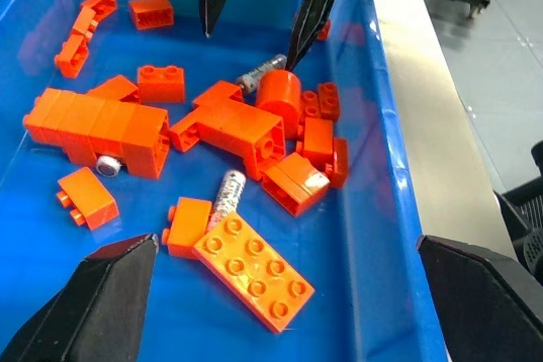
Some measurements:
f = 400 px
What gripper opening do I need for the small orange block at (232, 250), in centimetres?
2.9 centimetres
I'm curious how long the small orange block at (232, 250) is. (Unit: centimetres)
5.7 centimetres
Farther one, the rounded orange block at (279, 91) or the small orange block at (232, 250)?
the rounded orange block
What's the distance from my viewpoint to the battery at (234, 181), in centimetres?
22.2 centimetres
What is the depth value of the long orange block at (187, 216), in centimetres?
20.9 centimetres
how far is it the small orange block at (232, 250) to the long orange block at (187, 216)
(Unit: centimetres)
3.3 centimetres
